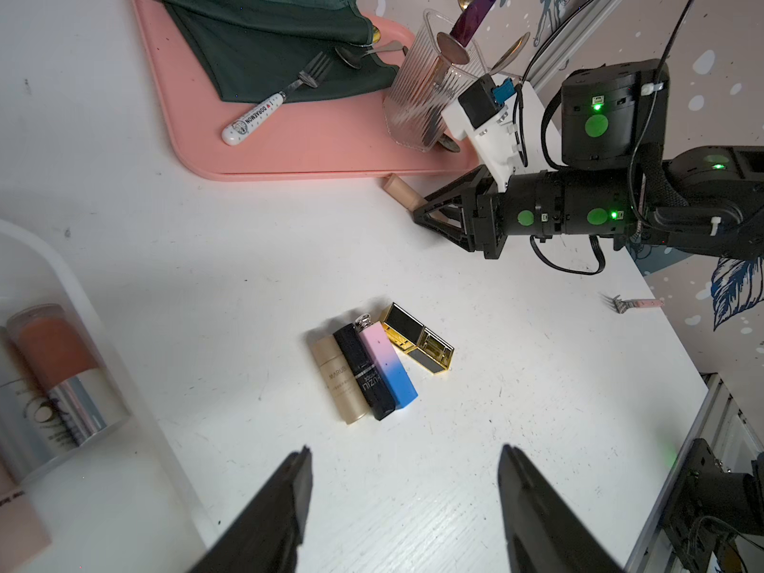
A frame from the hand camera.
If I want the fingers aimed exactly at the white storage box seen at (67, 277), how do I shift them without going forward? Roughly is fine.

Left 16 cm; up 2 cm.

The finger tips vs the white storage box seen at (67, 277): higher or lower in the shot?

Lower.

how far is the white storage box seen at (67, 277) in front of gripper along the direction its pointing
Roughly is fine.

7 cm.

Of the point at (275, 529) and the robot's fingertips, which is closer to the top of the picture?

The robot's fingertips.

